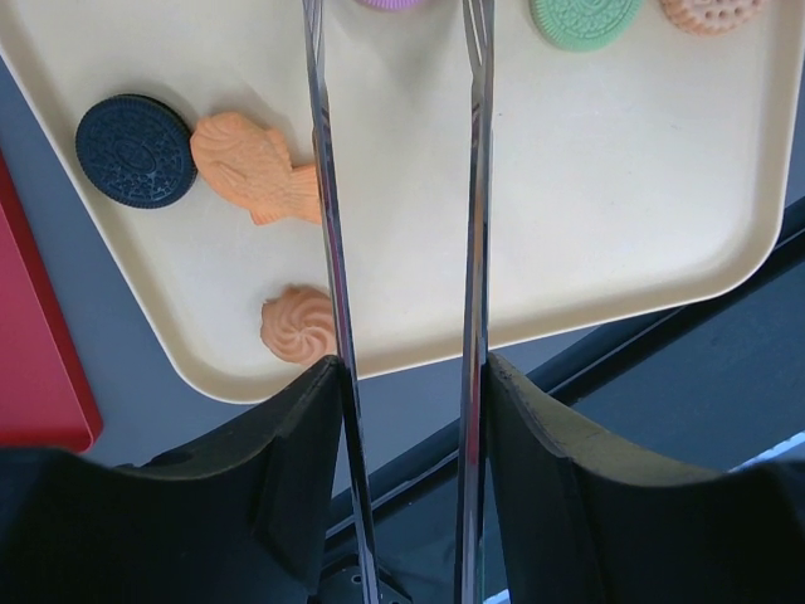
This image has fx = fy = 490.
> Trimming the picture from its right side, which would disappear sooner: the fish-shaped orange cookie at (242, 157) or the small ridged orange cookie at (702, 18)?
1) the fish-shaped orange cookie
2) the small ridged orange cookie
2
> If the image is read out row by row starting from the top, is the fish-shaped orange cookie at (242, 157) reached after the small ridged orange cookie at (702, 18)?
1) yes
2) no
1
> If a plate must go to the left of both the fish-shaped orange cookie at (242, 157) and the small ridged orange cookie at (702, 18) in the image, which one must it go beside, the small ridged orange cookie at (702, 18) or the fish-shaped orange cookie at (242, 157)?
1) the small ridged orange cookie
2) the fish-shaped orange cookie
2
